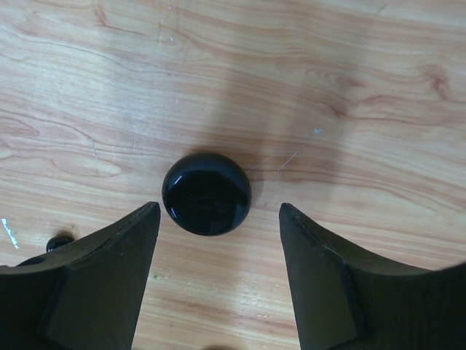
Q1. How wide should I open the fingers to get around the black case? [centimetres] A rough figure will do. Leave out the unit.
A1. 5

